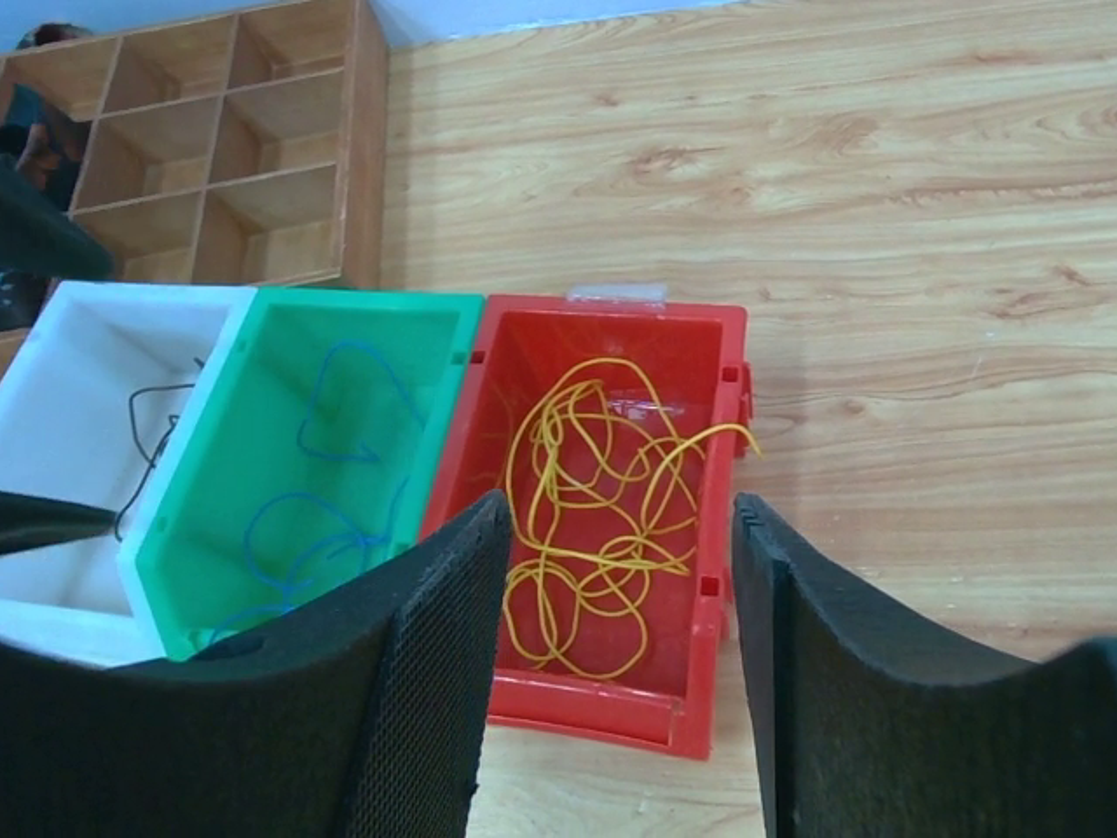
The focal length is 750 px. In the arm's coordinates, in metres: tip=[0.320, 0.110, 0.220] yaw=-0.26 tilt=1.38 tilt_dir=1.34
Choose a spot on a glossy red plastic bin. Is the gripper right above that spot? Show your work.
Glossy red plastic bin: pixel (646, 707)
Going straight down, the gripper lands at: (694, 657)
Gap right in the picture ≈ -0.021 m
Gap up in the picture ≈ -0.013 m
Picture right, in the arm's axes = (cos(yaw), sin(yaw)) = (cos(-0.26), sin(-0.26)) = (0.966, -0.257)
Picture up, in the arm's axes = (-sin(yaw), cos(yaw)) = (0.257, 0.966)
Move = gap right × picture right + gap up × picture up = -0.021 × (0.966, -0.257) + (-0.013) × (0.257, 0.966) = (-0.024, -0.007) m
Target = tip + move = (0.320, 0.110) + (-0.024, -0.007) = (0.296, 0.103) m
Length of the move = √((-0.024)² + (-0.007)²) = 0.025 m
Lined up (within 0.02 m)? 0.025 ≥ 0.02, so no
